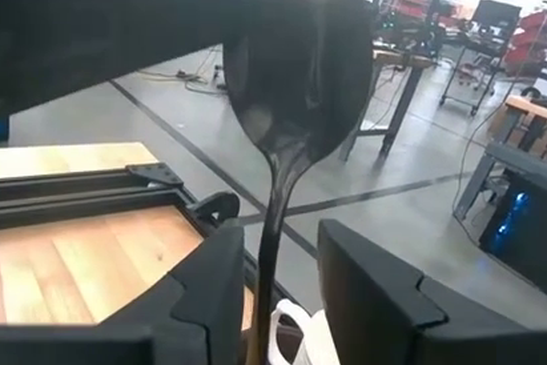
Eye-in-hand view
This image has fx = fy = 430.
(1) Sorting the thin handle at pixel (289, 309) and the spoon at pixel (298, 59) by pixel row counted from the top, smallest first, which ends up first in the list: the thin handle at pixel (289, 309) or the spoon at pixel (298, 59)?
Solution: The spoon
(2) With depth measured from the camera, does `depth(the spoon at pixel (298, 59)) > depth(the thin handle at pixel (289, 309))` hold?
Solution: No
